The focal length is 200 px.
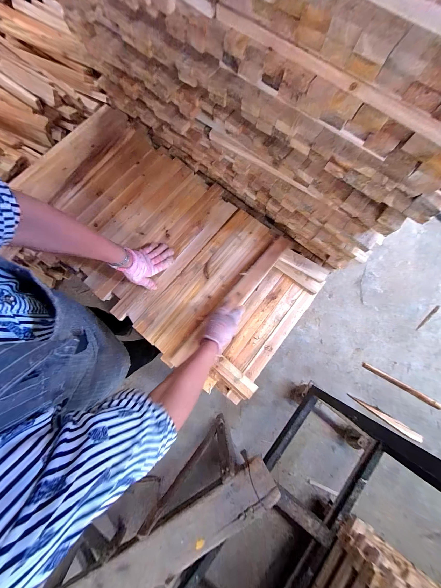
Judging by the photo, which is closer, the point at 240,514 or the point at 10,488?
the point at 10,488

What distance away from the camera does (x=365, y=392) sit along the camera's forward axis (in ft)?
3.87

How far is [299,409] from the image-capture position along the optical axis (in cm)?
101.1

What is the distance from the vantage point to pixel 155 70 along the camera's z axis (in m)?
0.51

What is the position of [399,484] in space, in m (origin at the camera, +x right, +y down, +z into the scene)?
(0.957, 1.017, 1.056)

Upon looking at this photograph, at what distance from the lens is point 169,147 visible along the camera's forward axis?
735 mm

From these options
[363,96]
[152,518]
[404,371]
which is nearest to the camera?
[363,96]

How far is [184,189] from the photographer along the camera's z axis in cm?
68.1

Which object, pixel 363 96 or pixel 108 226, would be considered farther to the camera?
pixel 108 226

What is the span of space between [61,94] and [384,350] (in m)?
2.01

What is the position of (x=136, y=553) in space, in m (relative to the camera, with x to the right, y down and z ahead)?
(-0.281, 0.865, 0.659)

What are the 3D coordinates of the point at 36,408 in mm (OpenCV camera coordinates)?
(-163, 101, 175)

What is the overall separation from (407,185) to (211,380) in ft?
2.13

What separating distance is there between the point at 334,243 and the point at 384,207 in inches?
5.70

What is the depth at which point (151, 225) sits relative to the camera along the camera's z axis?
2.158 feet

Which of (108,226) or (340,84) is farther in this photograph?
(108,226)

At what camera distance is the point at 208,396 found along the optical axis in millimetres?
1188

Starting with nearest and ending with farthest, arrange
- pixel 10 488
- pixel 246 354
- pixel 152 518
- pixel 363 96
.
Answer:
pixel 10 488 < pixel 363 96 < pixel 246 354 < pixel 152 518

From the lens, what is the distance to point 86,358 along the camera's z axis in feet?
1.44

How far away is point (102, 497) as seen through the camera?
0.631 ft

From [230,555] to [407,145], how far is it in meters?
1.79

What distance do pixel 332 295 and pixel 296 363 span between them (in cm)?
49.1

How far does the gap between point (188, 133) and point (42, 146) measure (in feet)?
1.98
